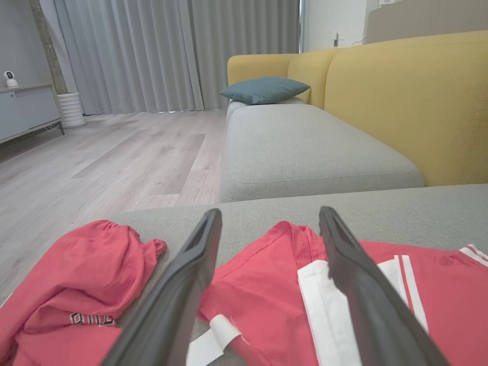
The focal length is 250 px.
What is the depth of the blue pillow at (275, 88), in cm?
181.4
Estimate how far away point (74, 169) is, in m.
1.64
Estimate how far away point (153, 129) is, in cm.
258.6
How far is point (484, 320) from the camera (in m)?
0.20
